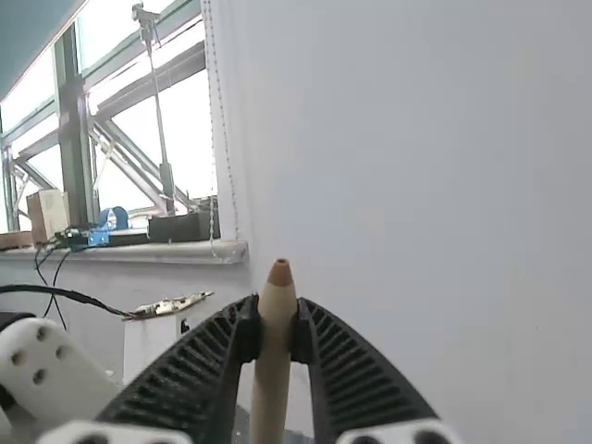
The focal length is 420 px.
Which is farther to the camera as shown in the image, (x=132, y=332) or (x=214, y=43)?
(x=214, y=43)

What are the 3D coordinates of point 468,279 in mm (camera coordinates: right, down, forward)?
(167, 59, 429)

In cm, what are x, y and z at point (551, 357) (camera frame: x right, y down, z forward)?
(22.8, 12.5, 38.8)

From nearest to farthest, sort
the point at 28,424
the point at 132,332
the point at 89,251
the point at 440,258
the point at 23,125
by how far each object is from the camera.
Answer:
the point at 28,424 < the point at 132,332 < the point at 440,258 < the point at 89,251 < the point at 23,125

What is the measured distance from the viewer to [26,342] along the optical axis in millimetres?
138

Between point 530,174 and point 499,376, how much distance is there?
202 millimetres

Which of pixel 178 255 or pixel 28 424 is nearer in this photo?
pixel 28 424

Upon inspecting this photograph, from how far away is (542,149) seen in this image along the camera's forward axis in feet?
1.23

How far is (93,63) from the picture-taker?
128.4 cm

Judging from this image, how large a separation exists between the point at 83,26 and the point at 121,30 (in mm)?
264

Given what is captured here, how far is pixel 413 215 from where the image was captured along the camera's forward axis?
46.2 centimetres

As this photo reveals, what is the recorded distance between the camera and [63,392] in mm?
149

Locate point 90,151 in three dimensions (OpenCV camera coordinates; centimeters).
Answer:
(-70.5, -23.3, 137.3)

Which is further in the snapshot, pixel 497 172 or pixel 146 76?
pixel 146 76

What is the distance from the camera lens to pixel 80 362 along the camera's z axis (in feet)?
0.51

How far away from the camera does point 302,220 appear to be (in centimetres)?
56.8

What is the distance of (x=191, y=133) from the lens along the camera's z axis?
3.235 ft

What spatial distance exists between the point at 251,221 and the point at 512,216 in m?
0.37

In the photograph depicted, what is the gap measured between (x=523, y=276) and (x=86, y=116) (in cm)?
139.3

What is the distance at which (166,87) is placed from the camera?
1014mm

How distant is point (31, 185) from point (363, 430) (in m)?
2.14

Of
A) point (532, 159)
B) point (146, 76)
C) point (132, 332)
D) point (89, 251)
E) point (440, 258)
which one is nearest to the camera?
point (132, 332)

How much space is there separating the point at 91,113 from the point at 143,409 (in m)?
1.49
